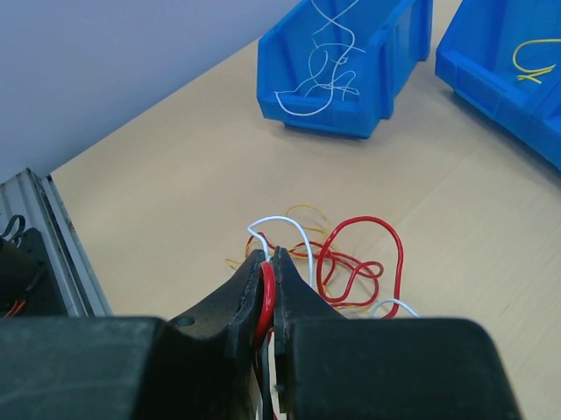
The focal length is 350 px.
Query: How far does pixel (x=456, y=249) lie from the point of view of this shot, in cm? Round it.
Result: About 30 cm.
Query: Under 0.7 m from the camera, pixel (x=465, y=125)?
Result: Yes.
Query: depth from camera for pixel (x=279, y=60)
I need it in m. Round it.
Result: About 0.43 m.
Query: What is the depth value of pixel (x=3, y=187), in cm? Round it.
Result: About 56 cm.
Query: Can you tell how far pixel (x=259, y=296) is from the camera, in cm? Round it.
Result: About 10 cm.
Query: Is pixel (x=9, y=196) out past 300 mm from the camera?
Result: Yes.
